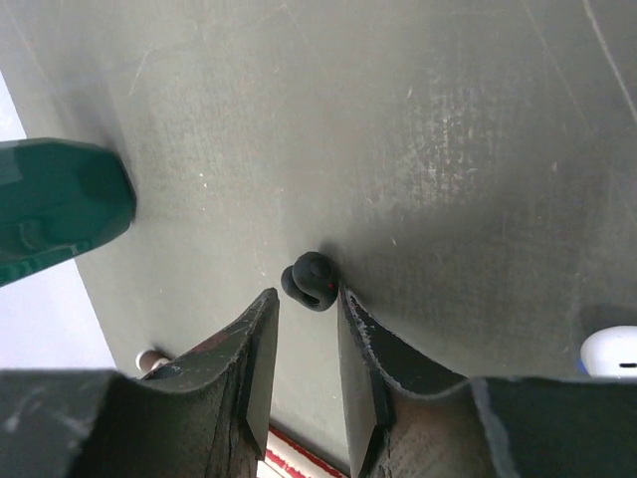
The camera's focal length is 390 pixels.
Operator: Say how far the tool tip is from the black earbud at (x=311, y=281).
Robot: approximately 8 mm
